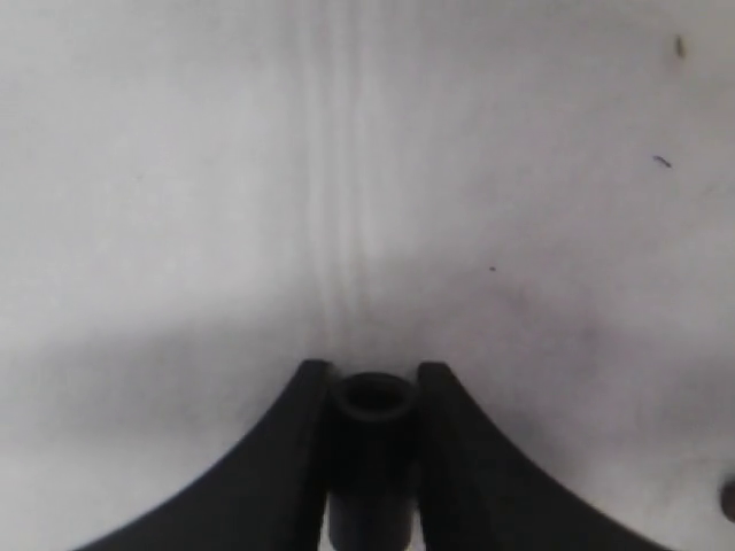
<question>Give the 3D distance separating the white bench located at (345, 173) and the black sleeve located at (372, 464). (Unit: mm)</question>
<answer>They're about 55 mm apart.</answer>
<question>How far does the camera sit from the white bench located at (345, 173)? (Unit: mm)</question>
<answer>I'd say 111 mm.</answer>
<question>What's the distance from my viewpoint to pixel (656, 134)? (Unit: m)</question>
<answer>Close to 0.114 m.</answer>
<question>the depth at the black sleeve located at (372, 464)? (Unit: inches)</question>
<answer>It's roughly 4.1 in from the lens.</answer>
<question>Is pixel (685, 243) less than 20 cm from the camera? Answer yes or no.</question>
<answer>Yes.</answer>
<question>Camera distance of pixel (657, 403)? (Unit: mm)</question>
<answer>I'd say 129 mm.</answer>
